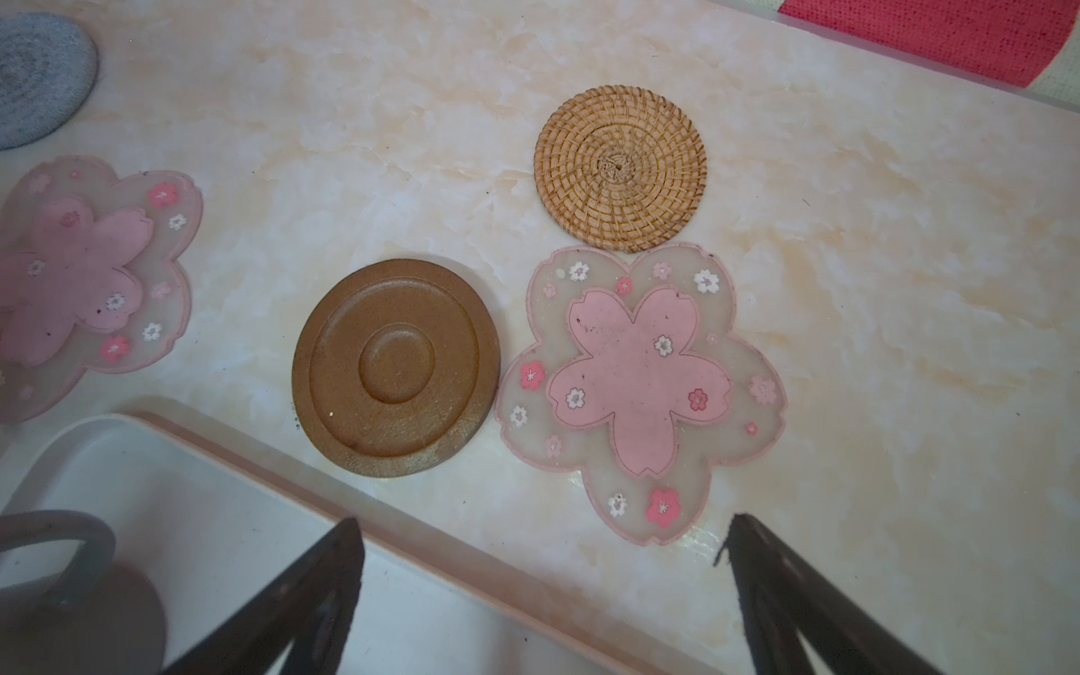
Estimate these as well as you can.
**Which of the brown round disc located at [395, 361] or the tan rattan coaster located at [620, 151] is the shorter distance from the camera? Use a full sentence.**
The nearer to the camera, of the brown round disc located at [395, 361] and the tan rattan coaster located at [620, 151], is the brown round disc.

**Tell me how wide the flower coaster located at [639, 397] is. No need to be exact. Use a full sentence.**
Measured across, the flower coaster located at [639, 397] comes to 14 centimeters.

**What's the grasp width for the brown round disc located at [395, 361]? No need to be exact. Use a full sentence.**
In reality, the brown round disc located at [395, 361] is 11 centimeters wide.

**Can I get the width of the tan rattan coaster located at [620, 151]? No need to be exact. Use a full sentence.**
To fit around the tan rattan coaster located at [620, 151], the fingers should spread 11 centimeters.

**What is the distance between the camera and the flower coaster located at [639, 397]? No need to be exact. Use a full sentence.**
The depth at the flower coaster located at [639, 397] is 21 centimeters.

